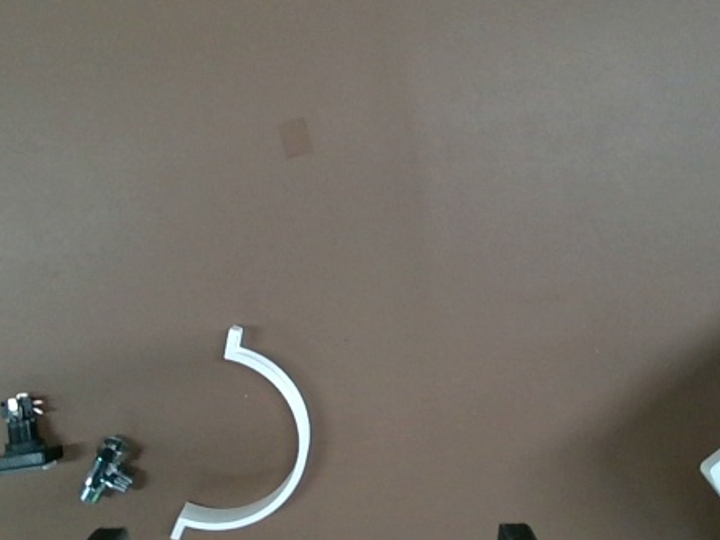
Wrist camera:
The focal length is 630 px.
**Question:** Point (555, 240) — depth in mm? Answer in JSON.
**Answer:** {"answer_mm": 531}

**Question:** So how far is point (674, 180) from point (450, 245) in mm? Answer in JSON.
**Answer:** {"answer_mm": 195}

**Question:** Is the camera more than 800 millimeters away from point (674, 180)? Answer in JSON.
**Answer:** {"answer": false}

